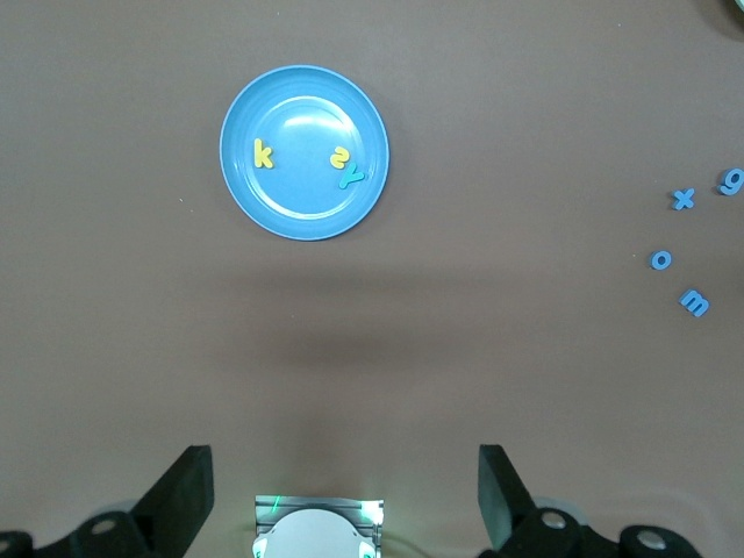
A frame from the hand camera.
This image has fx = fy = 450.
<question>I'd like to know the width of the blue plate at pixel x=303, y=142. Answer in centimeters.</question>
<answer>19.6 centimeters</answer>
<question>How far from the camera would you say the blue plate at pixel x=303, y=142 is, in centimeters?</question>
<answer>53.9 centimeters</answer>
